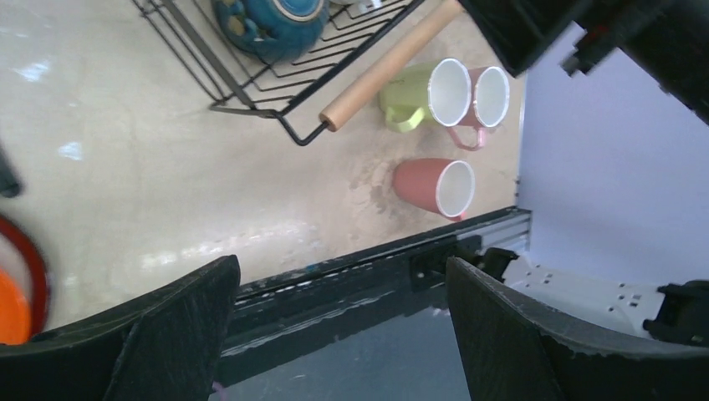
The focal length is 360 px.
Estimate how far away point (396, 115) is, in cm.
48.2
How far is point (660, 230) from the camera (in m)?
0.652
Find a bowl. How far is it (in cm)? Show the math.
Position in the image: (272, 28)
Opposite edges: (223, 32), (322, 32)
Span in the image = 322 - 223 = 99 px
Actual span ≈ 9.7 cm
Distance from the camera = focal length · actual span / span in the image = 360 · 9.7 / 99 = 35.3 cm
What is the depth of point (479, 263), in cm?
61.1
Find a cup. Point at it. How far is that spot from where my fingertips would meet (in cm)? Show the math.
Where the fingertips would meet: pixel (341, 261), depth ≈ 14.8 cm
Cup: pixel (434, 181), depth ≈ 49.6 cm
Forward = object depth - fingertip depth = 49.6 - 14.8 = 34.8 cm
Right of the fingertips ≈ 11.1 cm
Down from the fingertips ≈ -5.2 cm
Distance = √(forward² + right² + down²) = √(34.8² + 11.1² + (-5.2)²) = 36.9 cm
